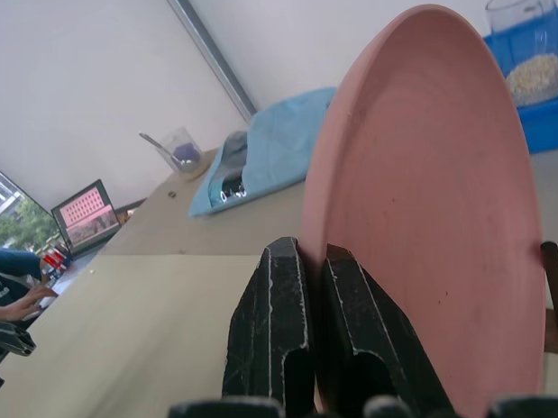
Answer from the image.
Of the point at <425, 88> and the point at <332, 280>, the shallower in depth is the point at <332, 280>.
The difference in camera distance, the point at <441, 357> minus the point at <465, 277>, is -2.4 centimetres.
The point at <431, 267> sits 14.7 centimetres from the camera.
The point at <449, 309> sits 15.4 centimetres from the camera.
